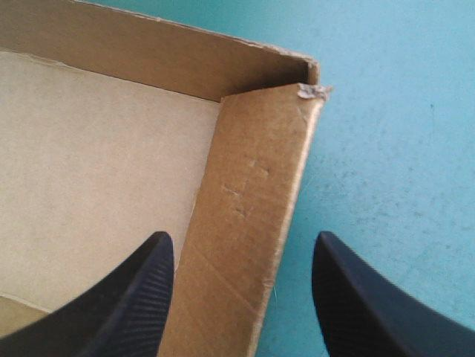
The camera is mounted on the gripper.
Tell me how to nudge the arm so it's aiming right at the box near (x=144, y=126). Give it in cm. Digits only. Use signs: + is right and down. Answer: -6.8, -0.4
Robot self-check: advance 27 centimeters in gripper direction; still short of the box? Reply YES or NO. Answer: NO
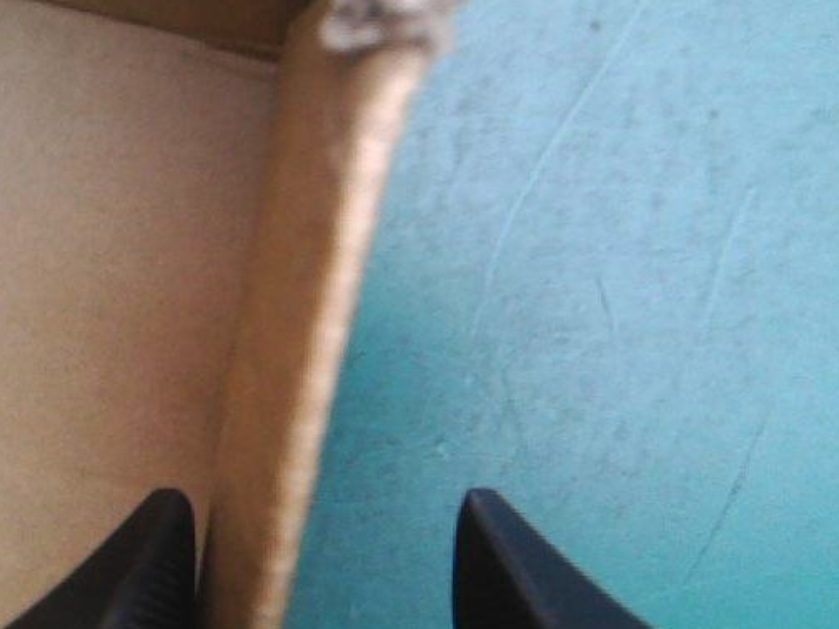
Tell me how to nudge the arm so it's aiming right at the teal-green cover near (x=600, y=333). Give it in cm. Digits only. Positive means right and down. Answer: +6.1, -1.0
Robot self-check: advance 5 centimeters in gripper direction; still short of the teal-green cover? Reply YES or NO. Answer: YES
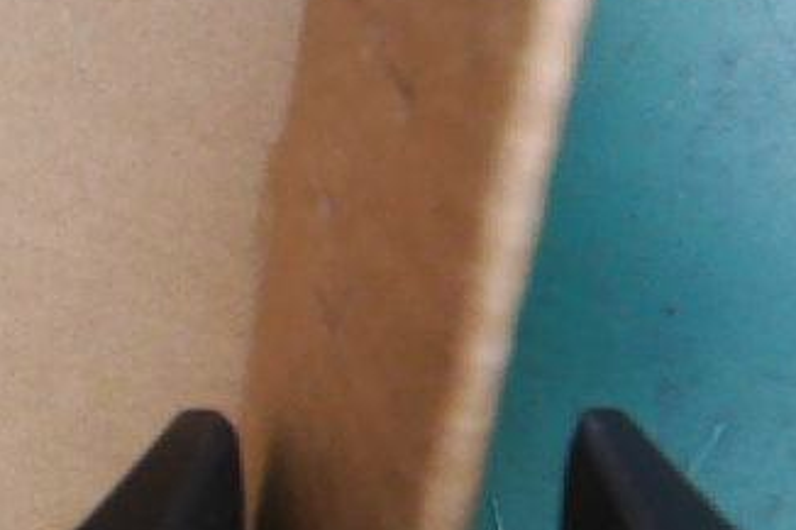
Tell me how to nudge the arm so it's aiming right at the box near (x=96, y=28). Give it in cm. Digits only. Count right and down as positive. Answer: -4.4, -3.1
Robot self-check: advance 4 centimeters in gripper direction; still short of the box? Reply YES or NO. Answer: YES
